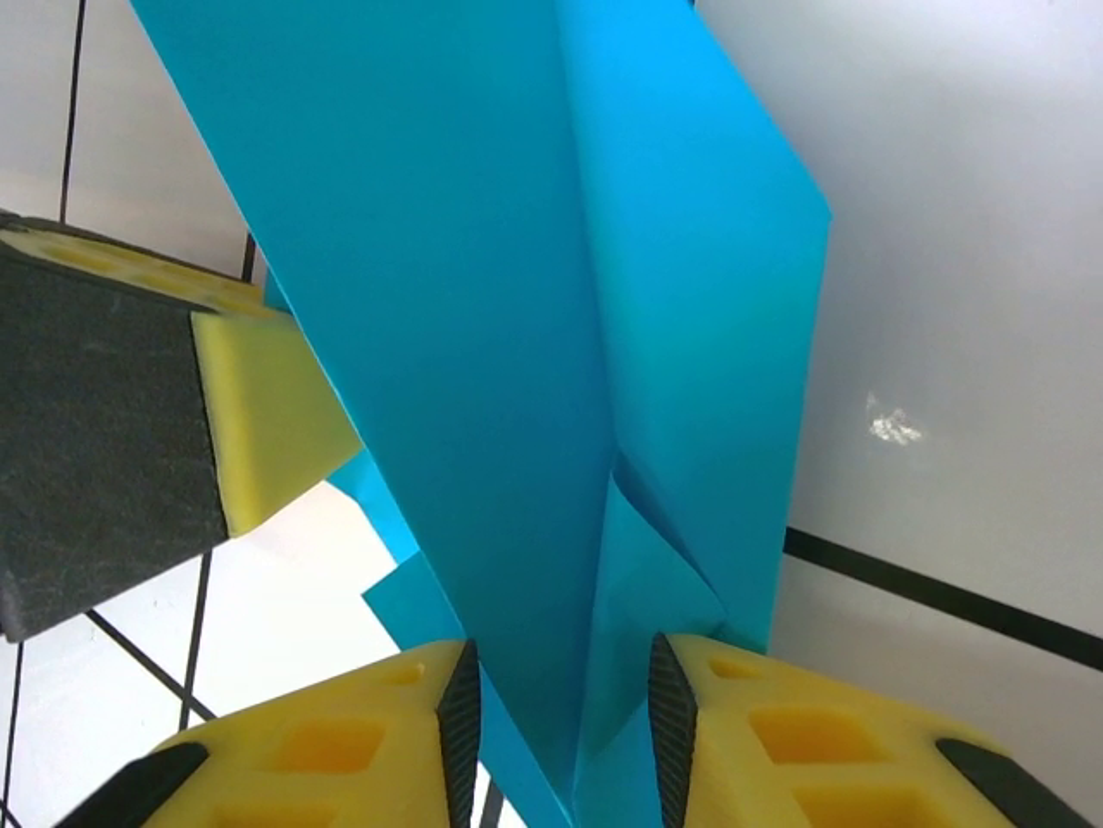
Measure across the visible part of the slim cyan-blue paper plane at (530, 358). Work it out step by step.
Real size ≈ 6.6 cm
Edge pixels: (357, 427), (825, 242)
Size in the image = √((825 − 357)² + (427 − 242)²) = 503 px
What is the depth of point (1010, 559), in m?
0.085
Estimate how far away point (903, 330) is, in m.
0.091
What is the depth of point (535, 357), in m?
0.098
